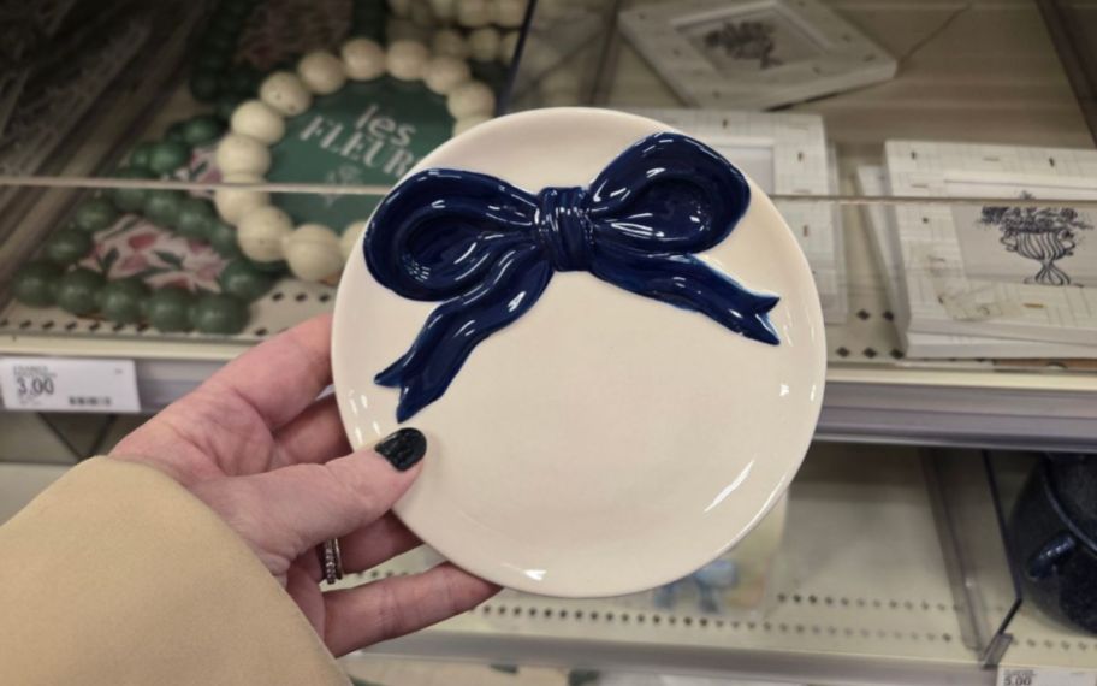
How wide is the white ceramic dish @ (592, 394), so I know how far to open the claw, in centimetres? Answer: 15.4 cm.
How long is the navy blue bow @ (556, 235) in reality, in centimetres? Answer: 11.6 cm.
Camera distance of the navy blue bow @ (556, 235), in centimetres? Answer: 44.9 cm.
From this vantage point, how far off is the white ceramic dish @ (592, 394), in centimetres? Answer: 46.3 cm.
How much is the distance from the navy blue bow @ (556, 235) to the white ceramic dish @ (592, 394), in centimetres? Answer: 5.3 cm.
